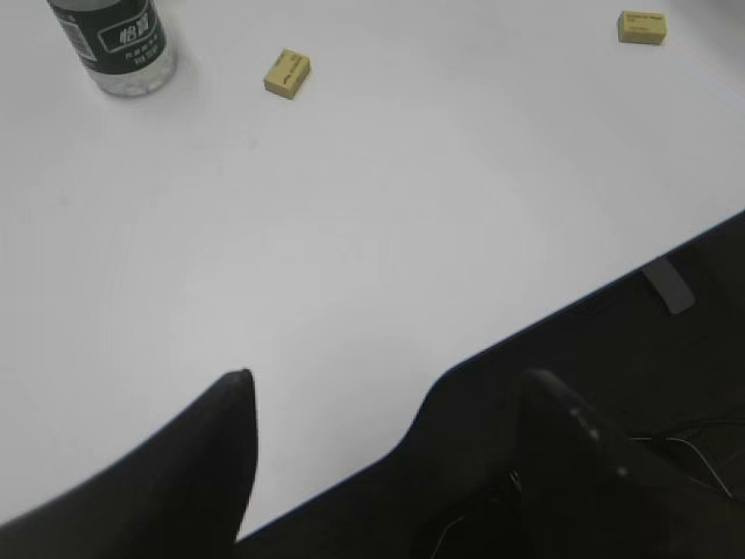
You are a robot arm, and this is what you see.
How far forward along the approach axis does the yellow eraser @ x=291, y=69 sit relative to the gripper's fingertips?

12.8 in

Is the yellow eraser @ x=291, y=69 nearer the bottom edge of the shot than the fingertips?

No

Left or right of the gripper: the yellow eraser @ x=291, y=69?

Left

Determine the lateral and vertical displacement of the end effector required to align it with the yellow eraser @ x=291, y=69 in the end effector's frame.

2.4 in left and 2.2 in up

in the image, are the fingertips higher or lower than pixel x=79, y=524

Higher

